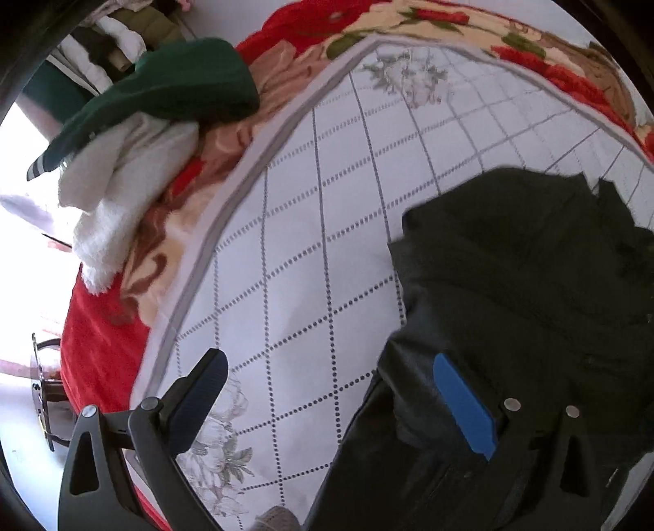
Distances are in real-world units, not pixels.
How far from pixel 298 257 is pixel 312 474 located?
0.183 meters

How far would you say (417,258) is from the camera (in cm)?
16.0

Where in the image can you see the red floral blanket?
(102,359)

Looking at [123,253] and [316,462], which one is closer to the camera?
[316,462]

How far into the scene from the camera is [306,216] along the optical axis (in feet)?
0.705

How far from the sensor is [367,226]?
197 mm

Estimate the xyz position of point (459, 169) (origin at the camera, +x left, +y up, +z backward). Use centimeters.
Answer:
(-12.1, 9.8, -19.1)

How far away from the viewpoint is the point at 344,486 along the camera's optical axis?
0.468 ft

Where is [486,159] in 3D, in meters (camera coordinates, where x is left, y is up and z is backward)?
(-0.153, 0.114, -0.187)

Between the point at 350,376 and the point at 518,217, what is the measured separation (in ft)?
0.610

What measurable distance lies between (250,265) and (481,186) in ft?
0.710

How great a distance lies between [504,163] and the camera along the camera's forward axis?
181mm

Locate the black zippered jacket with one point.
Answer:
(523, 286)

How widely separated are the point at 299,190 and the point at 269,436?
0.220 meters

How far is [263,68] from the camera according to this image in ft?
1.021

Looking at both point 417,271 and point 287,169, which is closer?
point 417,271

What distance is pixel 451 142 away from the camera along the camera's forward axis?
20.1cm

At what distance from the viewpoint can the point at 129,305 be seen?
24.3 cm

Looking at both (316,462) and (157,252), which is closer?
(316,462)
